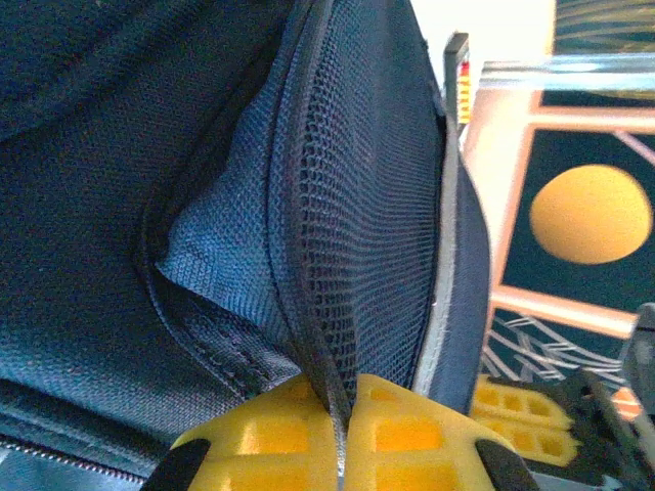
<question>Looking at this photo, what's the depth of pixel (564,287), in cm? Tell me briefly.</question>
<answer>From the viewpoint of this photo, pixel (564,287) is 70.7 centimetres away.</answer>
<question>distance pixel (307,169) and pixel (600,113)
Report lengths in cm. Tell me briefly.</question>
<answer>As the crow flies, pixel (307,169) to pixel (600,113) is 84.8 centimetres.</answer>
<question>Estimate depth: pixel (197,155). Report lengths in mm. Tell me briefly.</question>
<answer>The distance from the camera to pixel (197,155) is 97 millimetres.</answer>
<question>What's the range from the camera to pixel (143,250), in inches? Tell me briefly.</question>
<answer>Pixel (143,250) appears at a camera distance of 3.6 inches.</answer>
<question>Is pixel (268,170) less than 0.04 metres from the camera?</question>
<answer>no</answer>
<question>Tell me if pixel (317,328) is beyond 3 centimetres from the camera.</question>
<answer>yes</answer>
